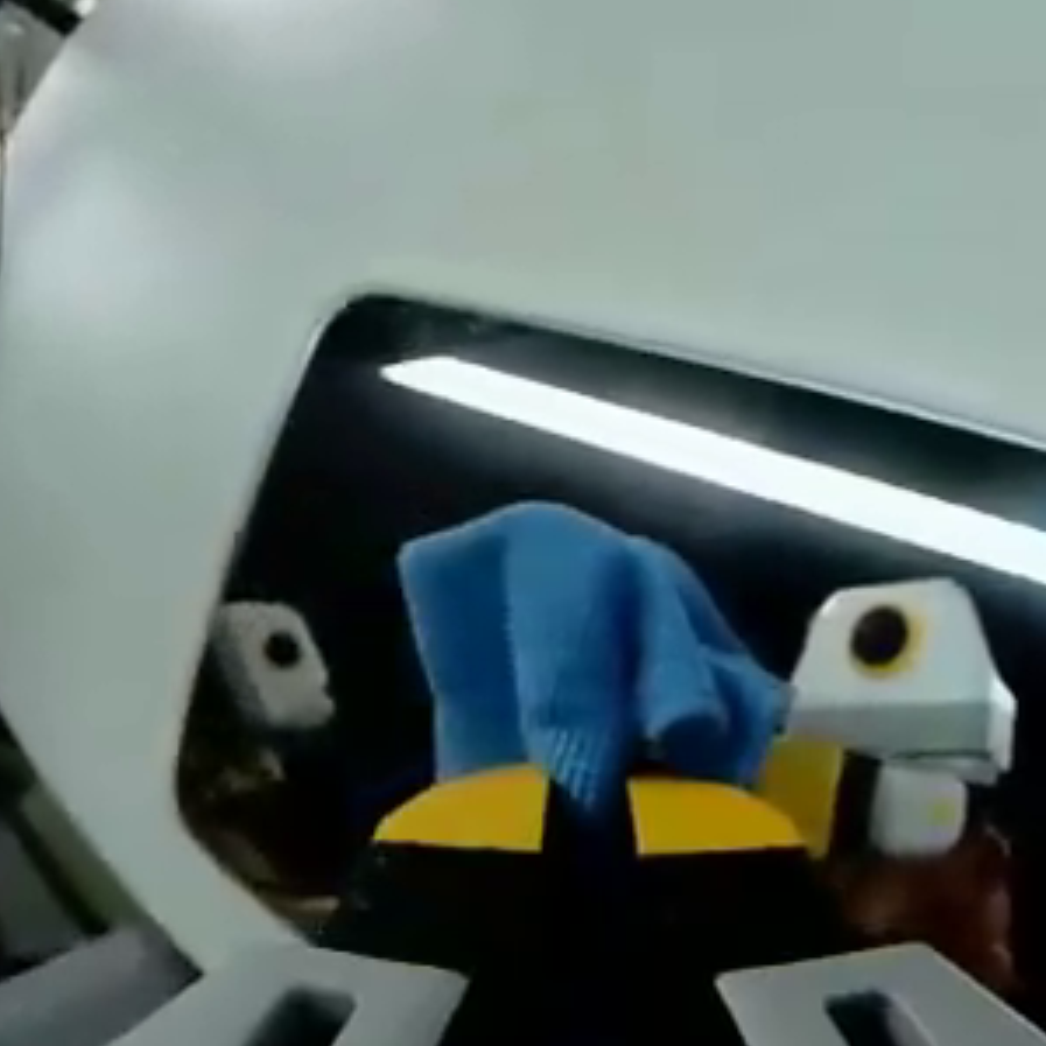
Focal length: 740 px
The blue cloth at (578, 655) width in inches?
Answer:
2
